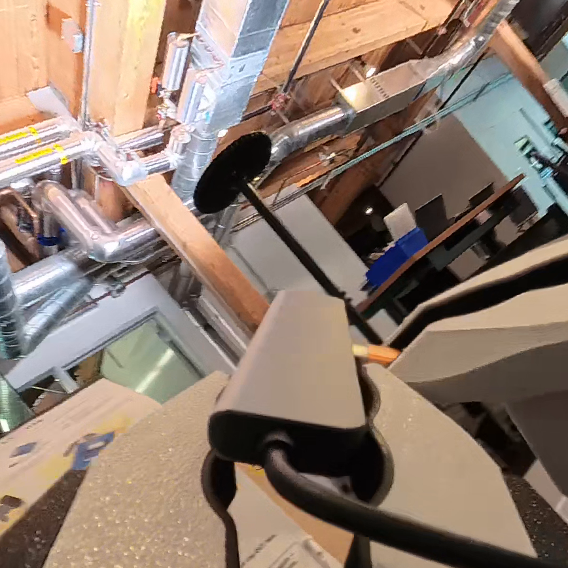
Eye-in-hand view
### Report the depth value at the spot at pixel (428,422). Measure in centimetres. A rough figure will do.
Approx. 10 centimetres.

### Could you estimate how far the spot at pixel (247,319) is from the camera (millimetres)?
Approx. 3348 millimetres.

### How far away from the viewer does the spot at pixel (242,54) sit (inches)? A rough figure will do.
Approx. 124 inches.

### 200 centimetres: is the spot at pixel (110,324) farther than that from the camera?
Yep.

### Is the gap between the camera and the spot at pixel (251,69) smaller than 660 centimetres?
Yep.

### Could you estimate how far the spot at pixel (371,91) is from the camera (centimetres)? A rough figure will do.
Approx. 546 centimetres.

